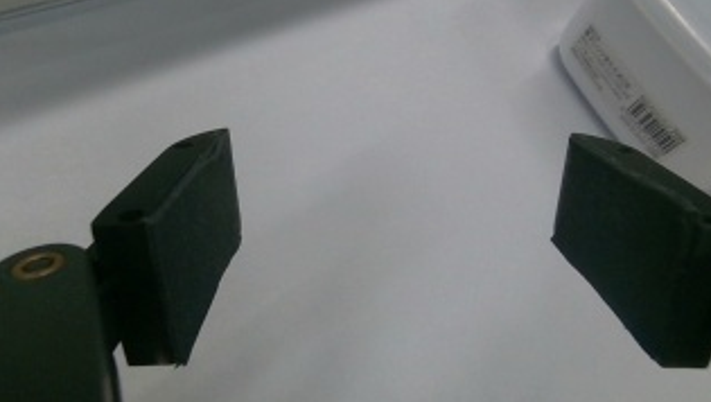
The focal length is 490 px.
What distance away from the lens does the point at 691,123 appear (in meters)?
0.191

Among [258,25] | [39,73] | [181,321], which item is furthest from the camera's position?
[258,25]

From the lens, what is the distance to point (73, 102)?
6.86 inches

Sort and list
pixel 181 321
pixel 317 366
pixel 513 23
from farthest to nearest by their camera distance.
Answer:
pixel 513 23
pixel 317 366
pixel 181 321

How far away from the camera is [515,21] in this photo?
0.260 m

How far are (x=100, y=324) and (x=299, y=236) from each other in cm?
11.0

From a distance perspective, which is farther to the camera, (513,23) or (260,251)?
(513,23)

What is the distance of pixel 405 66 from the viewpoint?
0.223m

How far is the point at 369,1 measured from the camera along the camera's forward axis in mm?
238

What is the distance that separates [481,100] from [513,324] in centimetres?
10.3

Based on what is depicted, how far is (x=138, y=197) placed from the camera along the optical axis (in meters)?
0.078

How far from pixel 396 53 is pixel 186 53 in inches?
3.65

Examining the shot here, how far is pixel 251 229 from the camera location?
16.9 cm

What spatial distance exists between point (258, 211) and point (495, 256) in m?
0.090

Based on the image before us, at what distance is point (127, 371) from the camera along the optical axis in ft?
0.459

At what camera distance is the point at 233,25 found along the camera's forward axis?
209 millimetres

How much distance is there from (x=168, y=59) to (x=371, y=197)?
3.83 inches

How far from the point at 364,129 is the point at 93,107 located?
10.1cm

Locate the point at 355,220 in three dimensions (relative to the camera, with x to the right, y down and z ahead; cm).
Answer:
(0.0, 0.7, 18.0)

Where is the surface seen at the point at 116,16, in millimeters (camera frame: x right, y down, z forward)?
(-97, -75, 196)

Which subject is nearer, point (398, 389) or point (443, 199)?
point (398, 389)

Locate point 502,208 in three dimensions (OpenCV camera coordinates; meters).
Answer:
(0.060, 0.003, 0.199)

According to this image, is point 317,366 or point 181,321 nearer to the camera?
point 181,321
